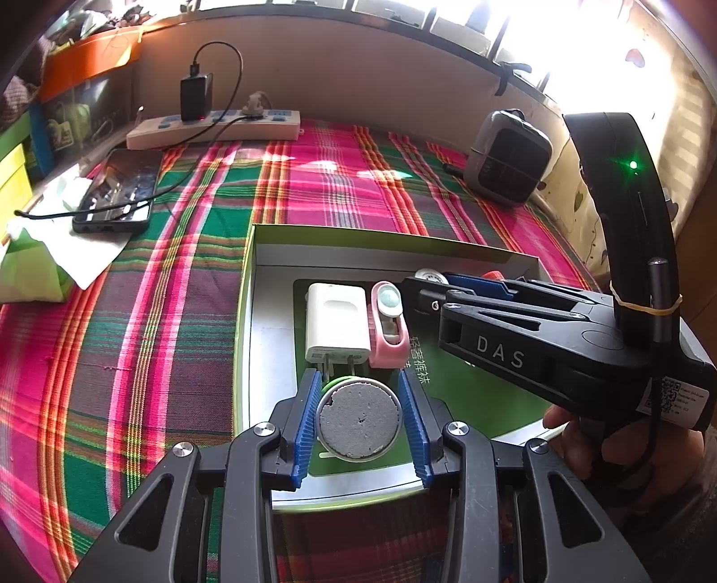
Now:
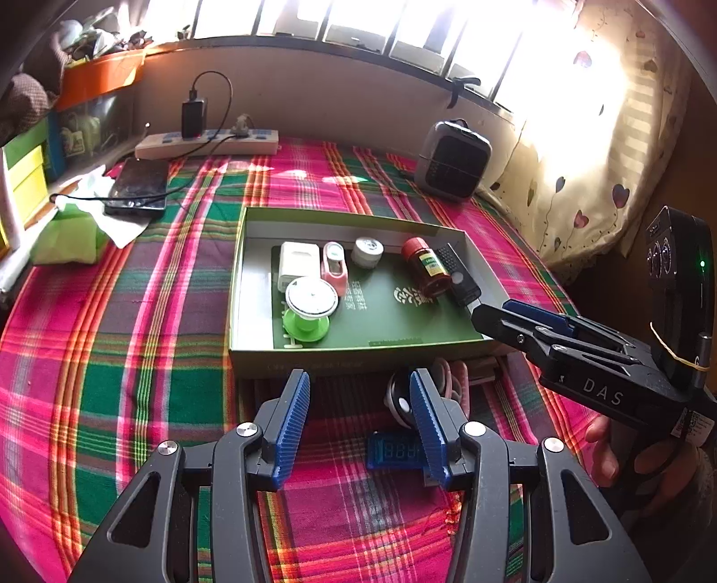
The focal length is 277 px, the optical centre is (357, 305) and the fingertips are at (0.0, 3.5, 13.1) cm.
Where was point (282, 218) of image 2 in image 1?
[307, 239]
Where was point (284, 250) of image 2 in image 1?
[314, 297]
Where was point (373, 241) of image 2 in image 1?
[435, 275]
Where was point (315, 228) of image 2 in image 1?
[354, 253]
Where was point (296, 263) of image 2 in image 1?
[333, 322]
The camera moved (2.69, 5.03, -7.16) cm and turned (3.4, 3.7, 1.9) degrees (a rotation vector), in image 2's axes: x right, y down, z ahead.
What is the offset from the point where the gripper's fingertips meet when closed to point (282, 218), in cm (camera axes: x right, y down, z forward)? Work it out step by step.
In image 1: (307, 239)
Lens distortion: too large to triangulate
Depth ≈ 23.7 cm
Right of the camera ≈ -6.9 cm
Down from the camera ≈ -7.9 cm
Offset = (right, down, depth) - fingertips = (-6.9, -7.9, 23.7) - (0.0, 3.5, 13.1) = (-6.9, -11.4, 10.6) cm
Between the fingers? no
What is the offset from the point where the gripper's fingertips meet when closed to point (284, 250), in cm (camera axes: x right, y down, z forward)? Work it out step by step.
In image 1: (314, 297)
Lens distortion: small
With the camera's turn undone = (314, 297) rotated by (-3.4, -3.7, -1.9) degrees = (295, 315)
Disparity in y = 315 - 250 = 65 px
Pixels from centre = 315 - 305 = 10 px
Depth = (focal length × move down - pixels from centre × move ahead) / disparity = (277 × 5.03 - 10 × (-7.16)) / 65 = (1393.31 - (-71.6)) / 65 = 1464.91 / 65 = 22.5 cm
Right of the camera ≈ -6.2 cm
Down from the camera ≈ -4.6 cm
Offset = (right, down, depth) - fingertips = (-6.2, -4.6, 22.5) - (0.0, 3.5, 13.1) = (-6.2, -8.1, 9.4) cm
Between the fingers? no
